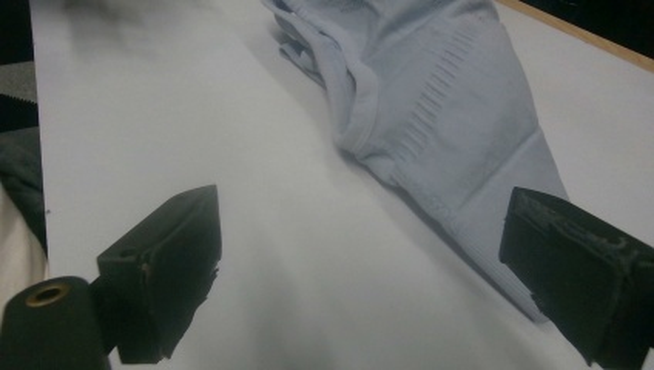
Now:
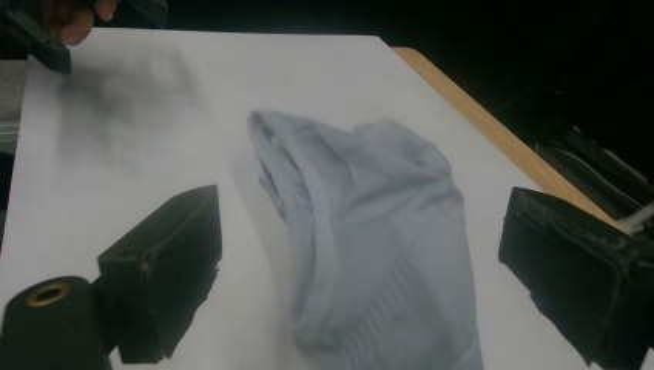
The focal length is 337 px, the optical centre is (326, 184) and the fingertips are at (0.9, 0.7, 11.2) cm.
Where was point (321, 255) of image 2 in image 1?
[359, 77]
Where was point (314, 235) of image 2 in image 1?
[348, 67]
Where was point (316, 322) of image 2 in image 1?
[367, 125]
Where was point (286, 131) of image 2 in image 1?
[298, 0]
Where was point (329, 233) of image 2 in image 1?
[362, 65]
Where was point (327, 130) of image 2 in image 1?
out of view
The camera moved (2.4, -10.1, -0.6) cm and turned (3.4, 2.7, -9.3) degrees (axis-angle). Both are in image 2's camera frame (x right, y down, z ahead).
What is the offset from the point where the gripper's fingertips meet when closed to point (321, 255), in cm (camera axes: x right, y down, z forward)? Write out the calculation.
Same point in image 1: (359, 77)
Lens distortion: small
Without the rotation = (359, 77) rotated by (-3.4, -2.7, 9.3) degrees = (358, 104)
Disparity in y = 104 - 255 = -151 px
Pixels from centre = 104 - 184 = -80 px
Depth = (focal length · move down - pixels from centre · move ahead) / disparity = (337 · (-10.1) - (-80) · (-0.6)) / (-151) = (-3403.7 - 48) / (-151) = -3451.7 / (-151) = 22.9 cm
Right of the camera = (x - centre x) · depth / focal length = (321 - 326) · 22.9 / 337 = -0.3 cm
Down from the camera = (y - centre y) · depth / focal length = (255 - 184) · 22.9 / 337 = 4.8 cm
Offset = (right, down, depth) - fingertips = (-0.3, 4.8, 22.9) - (0.9, 0.7, 11.2) = (-1.2, 4.1, 11.7) cm
Is that point where the fingertips would close? no
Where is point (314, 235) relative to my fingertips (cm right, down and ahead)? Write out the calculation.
Same point in image 1: (348, 67)
Lens distortion: small
Without the rotation = (348, 67) rotated by (-3.4, -2.7, 9.3) degrees = (349, 93)
Disparity in y = 93 - 235 = -142 px
Pixels from centre = 93 - 184 = -91 px
Depth = (focal length · move down - pixels from centre · move ahead) / disparity = (337 · (-10.1) - (-91) · (-0.6)) / (-142) = (-3403.7 - 54.6) / (-142) = -3458.3 / (-142) = 24.4 cm
Right of the camera = (x - centre x) · depth / focal length = (314 - 326) · 24.4 / 337 = -0.9 cm
Down from the camera = (y - centre y) · depth / focal length = (235 - 184) · 24.4 / 337 = 3.7 cm
Offset = (right, down, depth) - fingertips = (-0.9, 3.7, 24.4) - (0.9, 0.7, 11.2) = (-1.8, 3.0, 13.2) cm
Is that point where the fingertips would close? no
